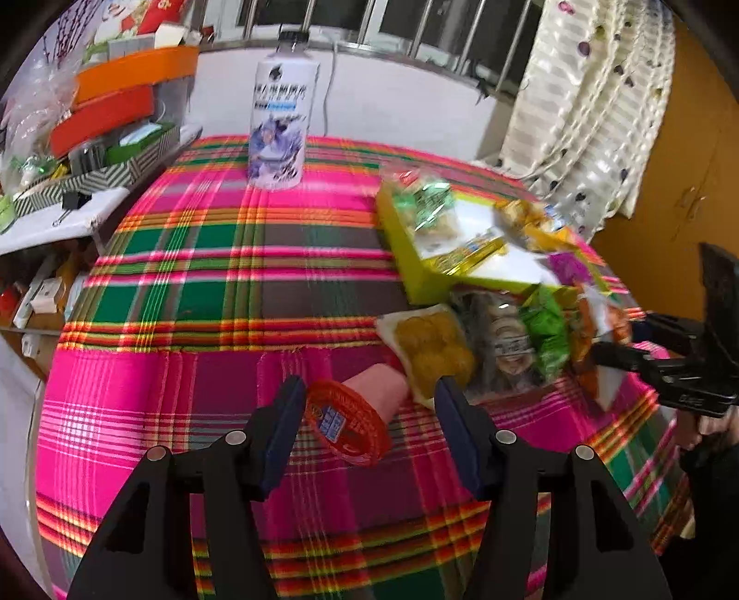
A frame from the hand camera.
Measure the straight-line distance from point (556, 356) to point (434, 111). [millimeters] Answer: 740 millimeters
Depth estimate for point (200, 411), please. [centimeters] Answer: 12.3 centimeters
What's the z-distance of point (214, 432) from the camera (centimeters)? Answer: 11.9 centimeters
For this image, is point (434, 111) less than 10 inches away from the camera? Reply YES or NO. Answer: NO
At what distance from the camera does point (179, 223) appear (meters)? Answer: 0.218 meters
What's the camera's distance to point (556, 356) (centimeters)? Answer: 17.4 centimeters
